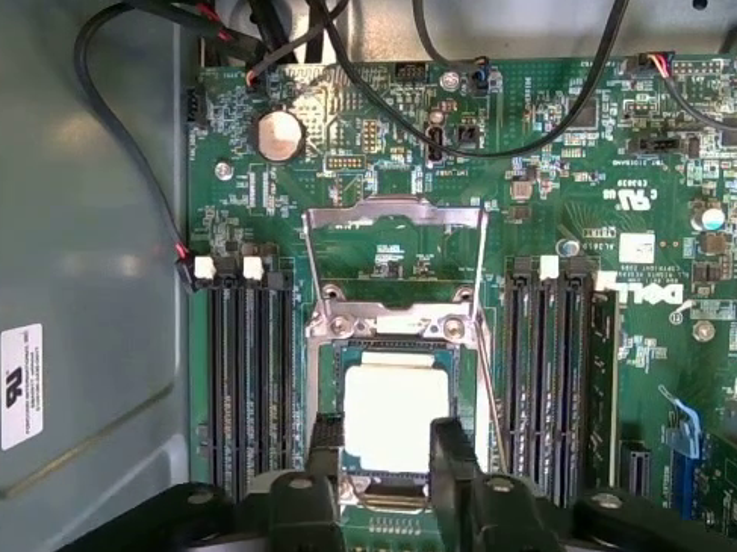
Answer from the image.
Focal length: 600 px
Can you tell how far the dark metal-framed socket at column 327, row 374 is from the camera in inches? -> 10.0 inches
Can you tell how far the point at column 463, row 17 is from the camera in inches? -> 9.9 inches
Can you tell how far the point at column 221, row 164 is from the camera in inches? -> 9.8 inches
